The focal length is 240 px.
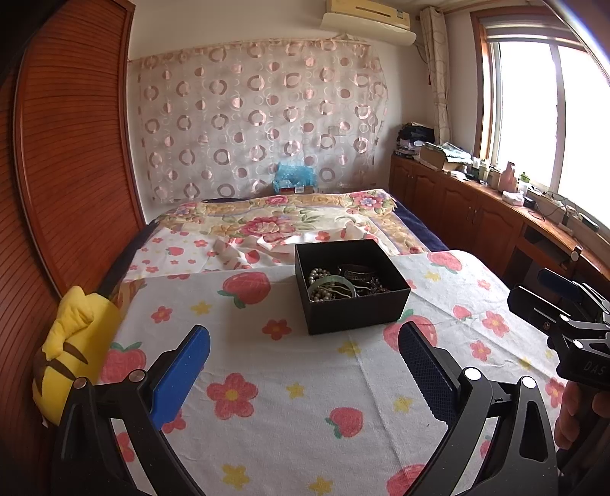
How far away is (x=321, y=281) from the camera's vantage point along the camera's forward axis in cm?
32.5

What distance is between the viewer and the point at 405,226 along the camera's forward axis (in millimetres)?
1137

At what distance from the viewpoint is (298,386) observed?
218 mm

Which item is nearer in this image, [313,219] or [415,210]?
[313,219]

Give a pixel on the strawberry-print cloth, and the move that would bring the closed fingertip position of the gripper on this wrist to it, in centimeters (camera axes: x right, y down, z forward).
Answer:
(289, 411), offset (-1.4, 11.2, 6.2)

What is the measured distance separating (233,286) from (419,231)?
104.8 cm

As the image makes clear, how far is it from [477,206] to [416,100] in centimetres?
135.4

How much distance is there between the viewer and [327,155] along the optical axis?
195.2 centimetres

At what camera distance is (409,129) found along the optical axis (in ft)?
5.699

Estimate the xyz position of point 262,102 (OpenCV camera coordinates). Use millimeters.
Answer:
(-348, -1295, 1599)

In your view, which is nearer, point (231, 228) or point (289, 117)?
point (231, 228)

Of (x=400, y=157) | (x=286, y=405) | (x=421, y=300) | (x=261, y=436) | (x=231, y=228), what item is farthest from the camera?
(x=400, y=157)

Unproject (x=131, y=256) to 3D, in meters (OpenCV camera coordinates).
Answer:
(-0.701, -0.014, 0.763)

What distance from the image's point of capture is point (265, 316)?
0.301m

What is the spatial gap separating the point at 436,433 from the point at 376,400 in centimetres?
7.8

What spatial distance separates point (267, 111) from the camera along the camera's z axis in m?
1.659

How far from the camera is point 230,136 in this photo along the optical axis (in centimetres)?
170.4

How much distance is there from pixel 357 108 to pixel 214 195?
1.500m
